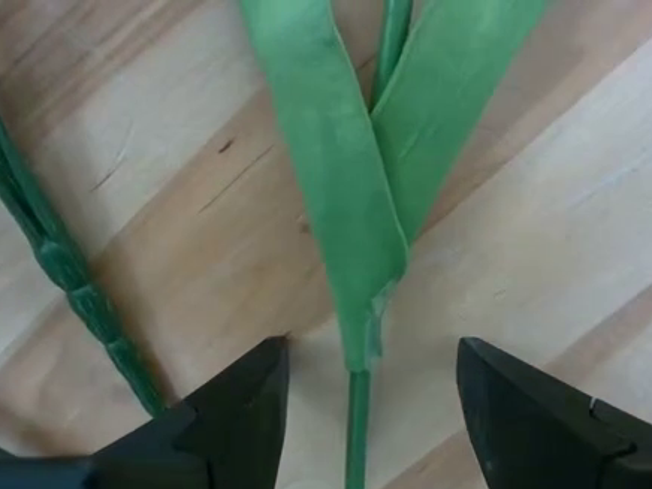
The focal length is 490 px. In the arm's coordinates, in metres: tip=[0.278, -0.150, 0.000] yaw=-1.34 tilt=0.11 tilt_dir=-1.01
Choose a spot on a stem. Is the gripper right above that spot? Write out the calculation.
Stem: pixel (361, 379)
Going straight down, the gripper lands at: (365, 334)
Gap right in the image ≈ 0.000 m
Gap up in the image ≈ -0.016 m
Image right, in the arm's axes = (cos(yaw), sin(yaw)) = (cos(-1.34), sin(-1.34)) = (0.229, -0.973)
Image up, in the arm's axes = (-sin(yaw), cos(yaw)) = (0.973, 0.229)
Move = gap right × image right + gap up × image up = 0.000 × (0.229, -0.973) + (-0.016) × (0.973, 0.229) = (-0.016, -0.004) m
New position = tip + move = (0.278, -0.150) + (-0.016, -0.004) = (0.262, -0.154) m
Length of the move = √((-0.016)² + (-0.004)²) = 0.016 m
Lined up (within 0.02 m)? 0.016 < 0.02, so yes
